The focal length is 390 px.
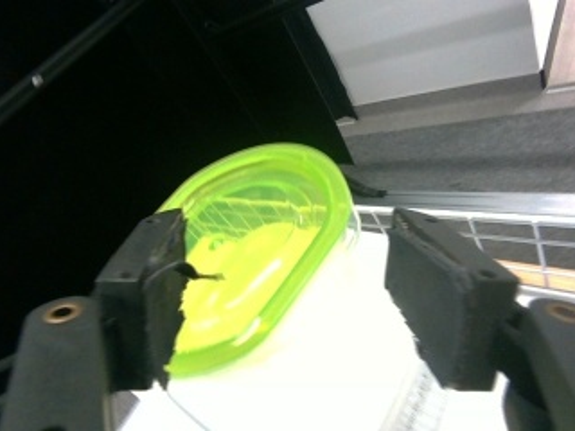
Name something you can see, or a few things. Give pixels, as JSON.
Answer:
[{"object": "white tub", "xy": [324, 360]}, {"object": "translucent green lid", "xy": [261, 243]}]

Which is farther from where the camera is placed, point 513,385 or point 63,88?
point 63,88

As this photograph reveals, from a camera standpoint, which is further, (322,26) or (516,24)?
(322,26)

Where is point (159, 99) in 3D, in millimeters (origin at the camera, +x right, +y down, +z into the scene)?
(-395, -357, 1169)

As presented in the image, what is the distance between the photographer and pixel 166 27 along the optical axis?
114.3 centimetres

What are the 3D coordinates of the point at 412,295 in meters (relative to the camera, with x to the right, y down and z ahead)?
(0.028, 0.018, 0.092)

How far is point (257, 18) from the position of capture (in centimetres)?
114.1

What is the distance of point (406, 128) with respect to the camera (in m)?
1.75

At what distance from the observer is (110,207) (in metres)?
1.12

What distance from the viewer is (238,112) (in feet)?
4.60

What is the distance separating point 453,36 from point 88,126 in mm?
1366

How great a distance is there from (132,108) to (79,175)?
246 millimetres

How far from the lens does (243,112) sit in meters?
1.41

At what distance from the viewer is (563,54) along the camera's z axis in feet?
5.24

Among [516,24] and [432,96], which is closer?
[516,24]

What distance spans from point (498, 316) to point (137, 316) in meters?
0.07

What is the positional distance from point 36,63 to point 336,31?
4.051ft

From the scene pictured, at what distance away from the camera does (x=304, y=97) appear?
4.553 ft
